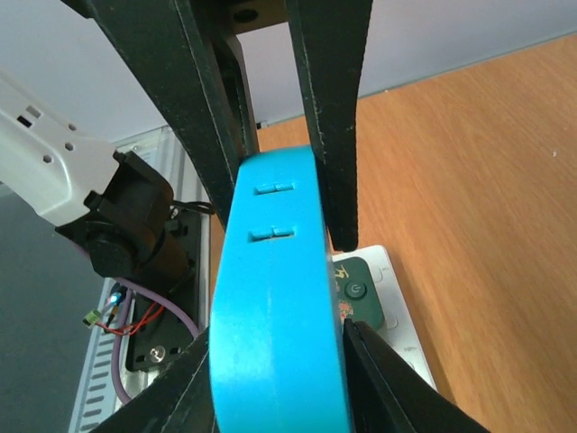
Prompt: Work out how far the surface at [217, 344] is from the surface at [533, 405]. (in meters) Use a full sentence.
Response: The actual distance between the surface at [217, 344] and the surface at [533, 405] is close to 0.296 m.

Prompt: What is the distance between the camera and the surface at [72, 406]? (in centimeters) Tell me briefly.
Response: The depth of the surface at [72, 406] is 33.2 cm.

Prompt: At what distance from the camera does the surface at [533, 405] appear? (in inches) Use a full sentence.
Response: The camera is separated from the surface at [533, 405] by 9.7 in.

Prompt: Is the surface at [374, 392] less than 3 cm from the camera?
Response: no

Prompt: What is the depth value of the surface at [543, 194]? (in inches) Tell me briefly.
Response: The surface at [543, 194] sits 13.7 in from the camera.

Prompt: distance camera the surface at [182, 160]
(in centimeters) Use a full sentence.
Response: The camera sees the surface at [182, 160] at a depth of 53.6 cm.

